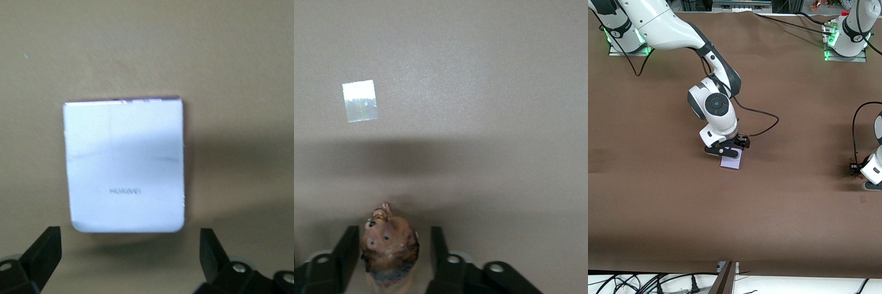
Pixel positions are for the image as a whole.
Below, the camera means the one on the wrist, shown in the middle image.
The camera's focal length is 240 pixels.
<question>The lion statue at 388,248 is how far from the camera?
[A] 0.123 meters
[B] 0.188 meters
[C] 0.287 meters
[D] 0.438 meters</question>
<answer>A</answer>
